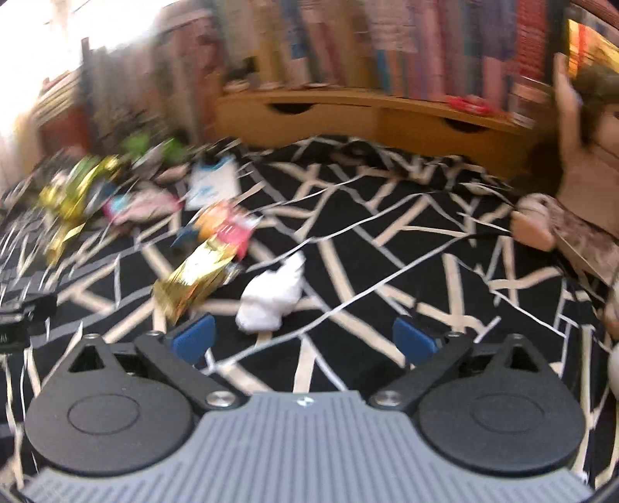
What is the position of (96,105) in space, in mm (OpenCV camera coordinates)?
(-442, -301, 431)

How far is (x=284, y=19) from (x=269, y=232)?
33.6 cm

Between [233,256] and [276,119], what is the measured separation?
254 millimetres

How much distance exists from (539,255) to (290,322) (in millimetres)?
237

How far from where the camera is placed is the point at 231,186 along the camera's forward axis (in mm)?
323

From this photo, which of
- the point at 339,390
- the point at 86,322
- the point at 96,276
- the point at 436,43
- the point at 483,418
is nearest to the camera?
the point at 483,418

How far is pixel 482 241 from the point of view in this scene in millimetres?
236

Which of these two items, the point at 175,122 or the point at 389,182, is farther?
the point at 175,122

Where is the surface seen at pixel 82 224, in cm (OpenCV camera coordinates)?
(-27.8, -2.9, 27.9)

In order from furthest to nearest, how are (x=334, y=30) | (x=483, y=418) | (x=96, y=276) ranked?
(x=334, y=30)
(x=96, y=276)
(x=483, y=418)

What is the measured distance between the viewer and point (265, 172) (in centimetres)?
34.5

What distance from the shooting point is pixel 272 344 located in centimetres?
17.5

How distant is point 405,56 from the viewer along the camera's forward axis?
0.289 metres

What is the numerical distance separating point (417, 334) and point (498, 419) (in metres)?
0.060

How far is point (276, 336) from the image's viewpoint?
18.0 cm

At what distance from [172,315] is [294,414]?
16.4 centimetres

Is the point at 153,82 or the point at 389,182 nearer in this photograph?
the point at 389,182

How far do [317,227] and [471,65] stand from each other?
305 mm

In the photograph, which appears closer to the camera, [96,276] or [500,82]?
[96,276]

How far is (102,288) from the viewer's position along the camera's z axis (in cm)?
21.6

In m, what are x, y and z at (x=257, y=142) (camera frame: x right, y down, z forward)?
(-0.073, -0.157, 0.407)

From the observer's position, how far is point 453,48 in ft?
0.885

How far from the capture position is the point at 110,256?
249mm
